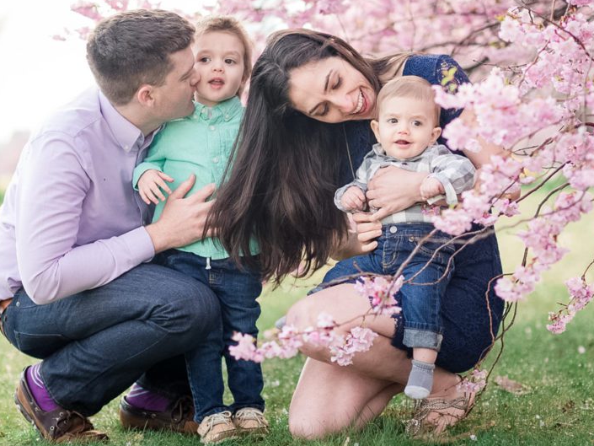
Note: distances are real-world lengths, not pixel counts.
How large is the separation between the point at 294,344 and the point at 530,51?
278 centimetres

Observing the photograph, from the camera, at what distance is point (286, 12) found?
464cm

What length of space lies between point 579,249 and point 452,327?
23.1 ft

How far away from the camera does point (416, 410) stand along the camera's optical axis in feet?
10.5

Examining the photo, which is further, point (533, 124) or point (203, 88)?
point (203, 88)

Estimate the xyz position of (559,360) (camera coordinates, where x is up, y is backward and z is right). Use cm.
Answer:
(-74, -450, 141)

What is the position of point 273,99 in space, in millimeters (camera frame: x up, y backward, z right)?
(487, -3303, -93)

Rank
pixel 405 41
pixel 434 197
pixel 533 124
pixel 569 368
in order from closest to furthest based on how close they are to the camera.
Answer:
pixel 533 124
pixel 434 197
pixel 569 368
pixel 405 41

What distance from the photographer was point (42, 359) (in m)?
3.56

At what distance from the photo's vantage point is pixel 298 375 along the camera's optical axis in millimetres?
4429

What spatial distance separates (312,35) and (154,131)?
2.49 feet

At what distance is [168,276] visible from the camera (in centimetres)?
325

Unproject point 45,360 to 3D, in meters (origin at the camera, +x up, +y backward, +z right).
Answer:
(-0.55, -3.42, -1.01)

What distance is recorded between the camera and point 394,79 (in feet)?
10.2

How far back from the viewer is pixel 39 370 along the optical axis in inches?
134

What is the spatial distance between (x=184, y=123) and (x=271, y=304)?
350 centimetres

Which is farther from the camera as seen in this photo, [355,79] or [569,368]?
[569,368]

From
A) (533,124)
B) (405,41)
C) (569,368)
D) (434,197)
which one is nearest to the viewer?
(533,124)

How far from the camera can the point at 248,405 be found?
10.9ft

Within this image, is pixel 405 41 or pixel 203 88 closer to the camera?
pixel 203 88

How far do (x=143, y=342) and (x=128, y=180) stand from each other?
25.9 inches

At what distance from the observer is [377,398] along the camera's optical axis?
3.29m

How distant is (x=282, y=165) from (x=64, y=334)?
107cm
